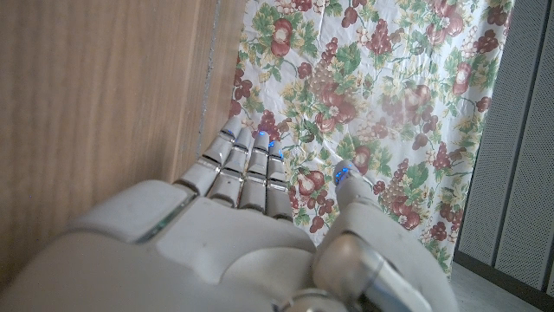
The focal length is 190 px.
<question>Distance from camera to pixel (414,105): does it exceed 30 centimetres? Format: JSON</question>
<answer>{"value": true}</answer>
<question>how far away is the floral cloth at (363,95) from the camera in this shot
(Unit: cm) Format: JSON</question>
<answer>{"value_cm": 59.0}</answer>
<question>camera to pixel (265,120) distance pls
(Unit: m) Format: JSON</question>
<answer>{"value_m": 0.565}</answer>
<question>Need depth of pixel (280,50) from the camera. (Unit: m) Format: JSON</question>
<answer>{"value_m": 0.552}</answer>
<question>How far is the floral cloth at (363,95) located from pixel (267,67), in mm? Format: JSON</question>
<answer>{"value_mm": 302}</answer>
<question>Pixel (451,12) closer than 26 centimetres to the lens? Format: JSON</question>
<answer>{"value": false}</answer>
